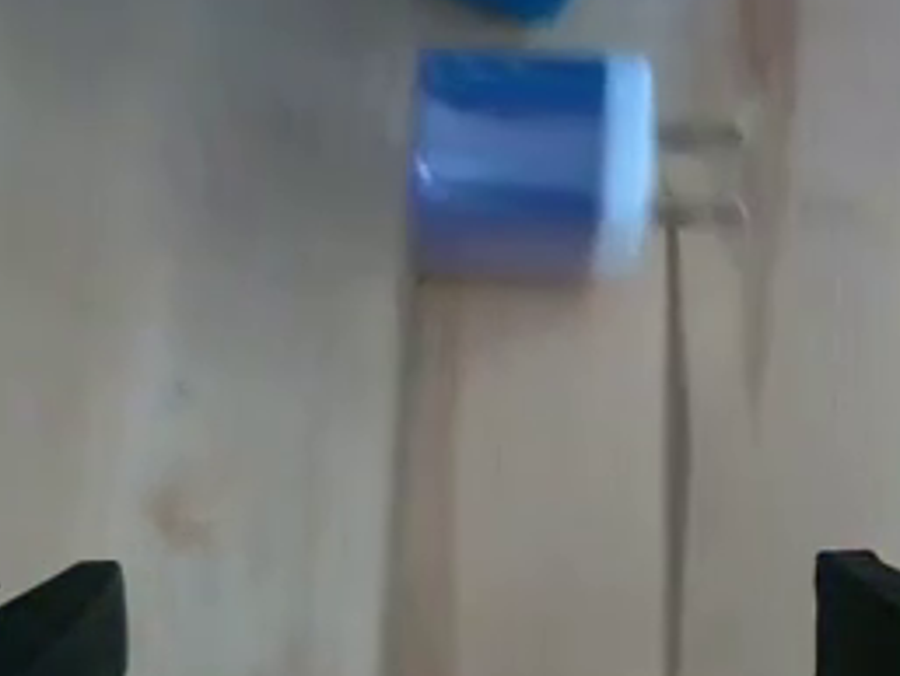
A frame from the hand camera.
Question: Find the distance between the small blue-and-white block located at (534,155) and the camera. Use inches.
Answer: Roughly 6.4 inches from the viewpoint.

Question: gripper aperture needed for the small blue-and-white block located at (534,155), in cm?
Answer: 3.5 centimetres

